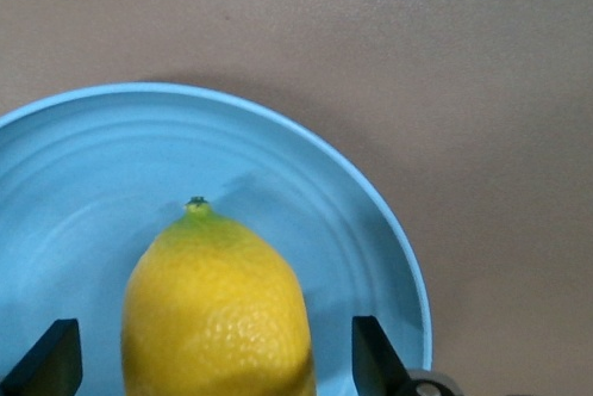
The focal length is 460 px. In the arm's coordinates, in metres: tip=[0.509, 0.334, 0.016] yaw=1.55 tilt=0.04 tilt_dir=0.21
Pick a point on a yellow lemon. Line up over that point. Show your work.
Yellow lemon: pixel (218, 334)
Spot straight below the gripper: (217, 323)
Offset right in the picture ≈ 0.003 m
Offset up in the picture ≈ 0.021 m, ignoring height (the point only appears below the landing spot because of the viewpoint)
Picture right, in the arm's axes = (cos(yaw), sin(yaw)) = (cos(1.55), sin(1.55)) = (0.021, 1.000)
Picture up, in the arm's axes = (-sin(yaw), cos(yaw)) = (-1.000, 0.021)
Move = offset right × picture right + offset up × picture up = 0.003 × (0.021, 1.000) + 0.021 × (-1.000, 0.021) = (-0.021, 0.003) m
New position = tip + move = (0.509, 0.334) + (-0.021, 0.003) = (0.488, 0.337) m
Distance to move = √((-0.021)² + 0.003²) = 0.021 m
Lined up before moving (within 0.02 m)? 0.021 ≥ 0.02, so no
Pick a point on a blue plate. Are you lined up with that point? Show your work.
Blue plate: pixel (18, 215)
Spot straight below the gripper: (217, 323)
Offset right in the picture ≈ -0.069 m
Offset up in the picture ≈ 0.041 m
Picture right, in the arm's axes = (cos(yaw), sin(yaw)) = (cos(1.55), sin(1.55)) = (0.021, 1.000)
Picture up, in the arm's axes = (-sin(yaw), cos(yaw)) = (-1.000, 0.021)
Move = offset right × picture right + offset up × picture up = -0.069 × (0.021, 1.000) + 0.041 × (-1.000, 0.021) = (-0.042, -0.068) m
New position = tip + move = (0.509, 0.334) + (-0.042, -0.068) = (0.467, 0.266) m
Distance to move = √((-0.042)² + (-0.068)²) = 0.080 m
Lined up (within 0.02 m)? 0.080 ≥ 0.02, so no
